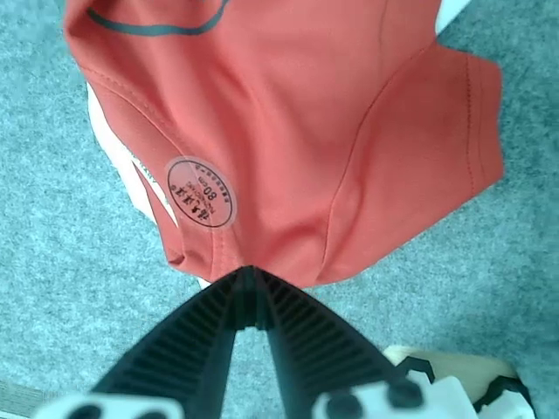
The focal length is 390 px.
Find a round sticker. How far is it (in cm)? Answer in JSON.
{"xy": [202, 192], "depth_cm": 17.1}
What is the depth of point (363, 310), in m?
0.232
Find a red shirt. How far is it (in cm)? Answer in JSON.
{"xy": [288, 132], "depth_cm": 18.1}
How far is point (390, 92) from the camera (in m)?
0.188
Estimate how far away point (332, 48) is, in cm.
16.9
